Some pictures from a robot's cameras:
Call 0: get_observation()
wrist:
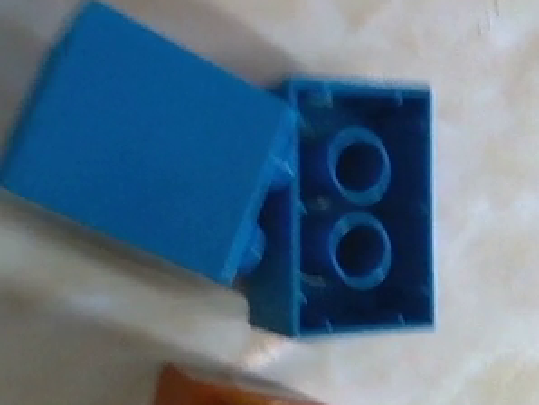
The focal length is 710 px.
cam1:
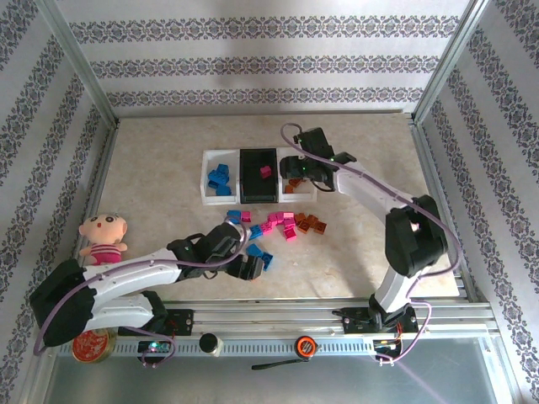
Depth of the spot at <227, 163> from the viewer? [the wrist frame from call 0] 11.3 centimeters
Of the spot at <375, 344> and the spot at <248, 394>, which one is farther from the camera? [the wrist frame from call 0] the spot at <375, 344>
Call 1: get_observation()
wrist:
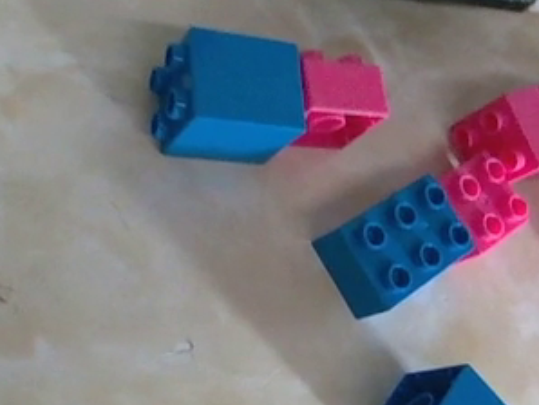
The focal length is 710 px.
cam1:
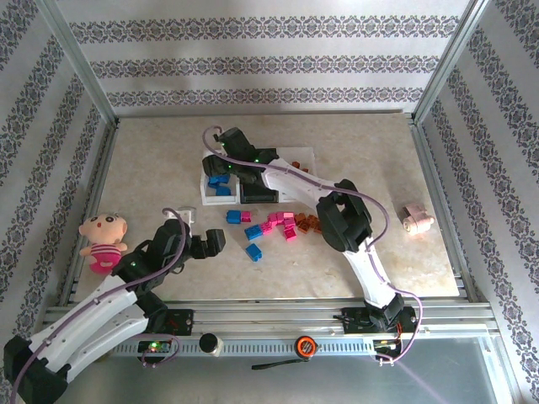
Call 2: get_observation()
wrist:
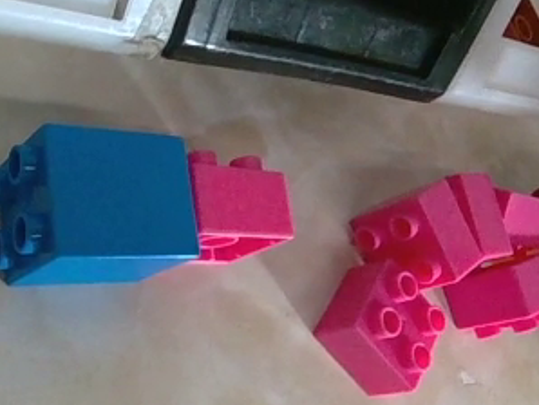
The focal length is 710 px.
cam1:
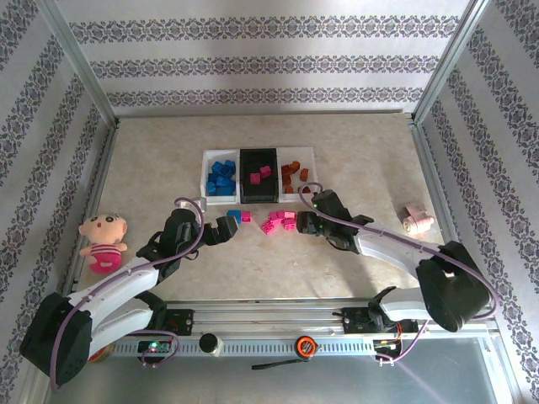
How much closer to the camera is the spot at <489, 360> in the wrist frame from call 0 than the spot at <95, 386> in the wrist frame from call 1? 2.8 centimeters
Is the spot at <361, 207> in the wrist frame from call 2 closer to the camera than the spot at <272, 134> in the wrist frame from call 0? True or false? false
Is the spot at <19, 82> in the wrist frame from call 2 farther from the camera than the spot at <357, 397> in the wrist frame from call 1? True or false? false
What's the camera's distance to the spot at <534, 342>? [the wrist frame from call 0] 18.3 centimeters
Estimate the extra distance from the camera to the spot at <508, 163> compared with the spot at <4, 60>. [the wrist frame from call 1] 5.4 centimeters
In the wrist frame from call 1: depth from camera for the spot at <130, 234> 22.4 centimeters
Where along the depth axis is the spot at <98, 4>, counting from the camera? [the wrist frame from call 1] 24.4 centimeters
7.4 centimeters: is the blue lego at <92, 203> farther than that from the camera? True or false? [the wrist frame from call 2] true
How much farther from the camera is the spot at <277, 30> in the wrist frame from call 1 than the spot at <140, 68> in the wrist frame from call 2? 5.7 centimeters
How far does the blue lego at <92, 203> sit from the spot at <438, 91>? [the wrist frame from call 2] 15.1 centimeters
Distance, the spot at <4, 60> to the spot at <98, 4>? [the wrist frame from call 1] 4.1 centimeters
